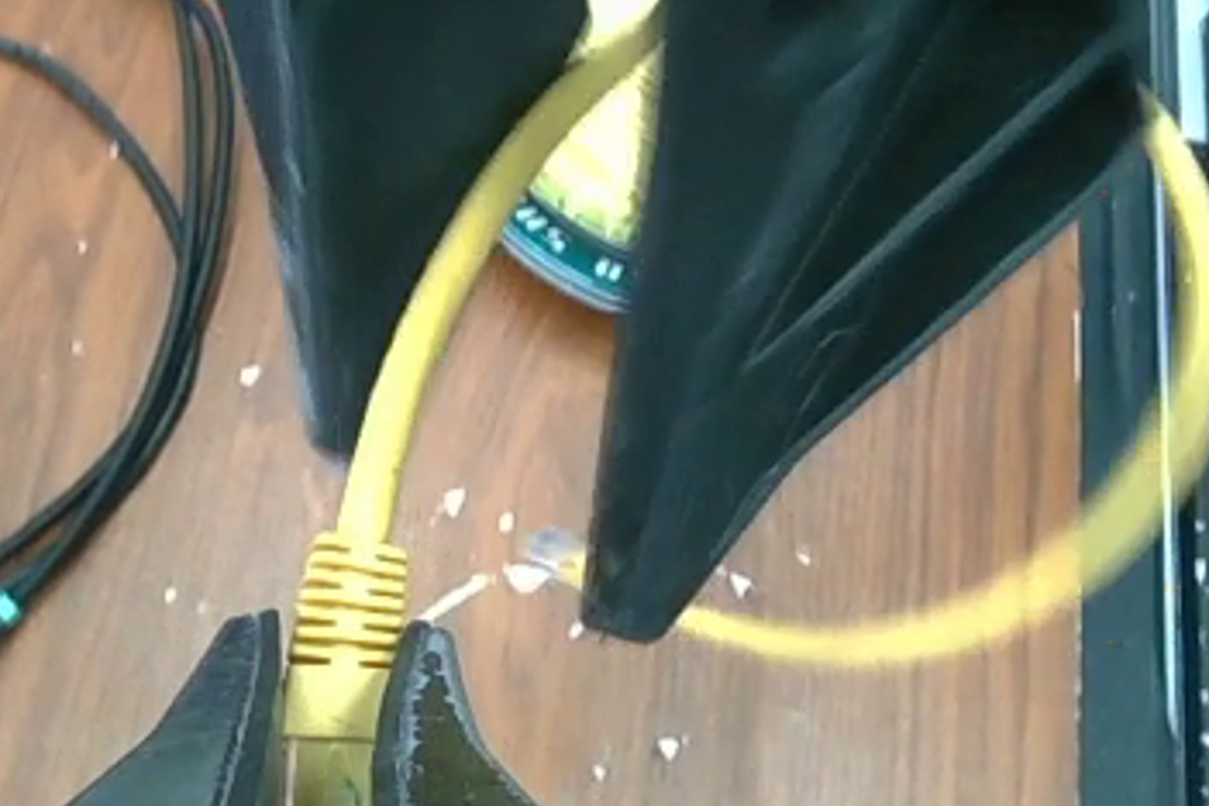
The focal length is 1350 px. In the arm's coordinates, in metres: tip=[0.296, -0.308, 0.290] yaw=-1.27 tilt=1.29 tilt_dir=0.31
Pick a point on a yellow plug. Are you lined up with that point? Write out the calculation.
Yellow plug: at (328, 749)
Spot straight below the gripper: (340, 652)
Error right in the picture ≈ -0.001 m
Error up in the picture ≈ -0.012 m
Picture right, in the arm's axes = (cos(yaw), sin(yaw)) = (cos(-1.27), sin(-1.27)) = (0.296, -0.955)
Picture up, in the arm's axes = (-sin(yaw), cos(yaw)) = (0.955, 0.296)
Move = error right × picture right + error up × picture up = -0.001 × (0.296, -0.955) + (-0.012) × (0.955, 0.296) = (-0.012, -0.003) m
Target = tip + move = (0.296, -0.308) + (-0.012, -0.003) = (0.284, -0.311) m
Length of the move = √((-0.012)² + (-0.003)²) = 0.012 m
Lined up (within 0.02 m)? 0.012 < 0.02, so yes
